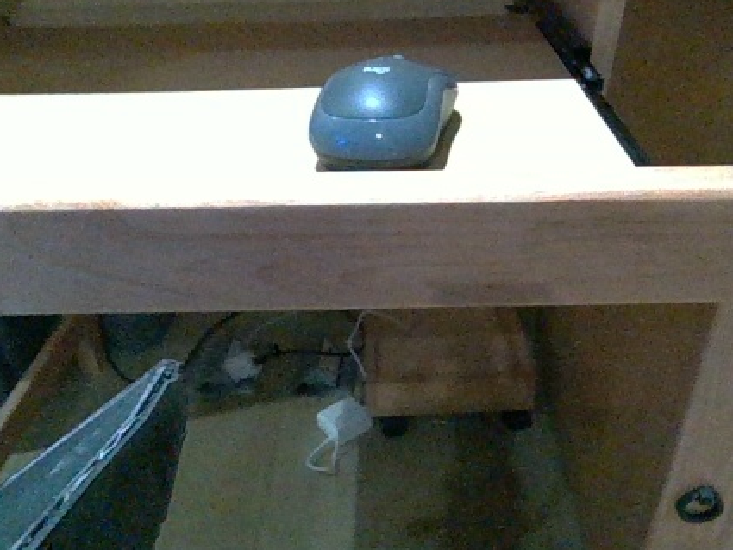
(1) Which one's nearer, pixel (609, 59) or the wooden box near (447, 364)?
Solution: pixel (609, 59)
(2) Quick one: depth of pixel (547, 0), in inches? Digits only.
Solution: 17
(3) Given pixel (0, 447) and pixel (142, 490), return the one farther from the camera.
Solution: pixel (0, 447)
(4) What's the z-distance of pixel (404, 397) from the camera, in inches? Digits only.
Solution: 42
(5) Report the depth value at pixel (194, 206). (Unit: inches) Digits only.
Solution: 9
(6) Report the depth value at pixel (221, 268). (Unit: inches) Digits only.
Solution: 10
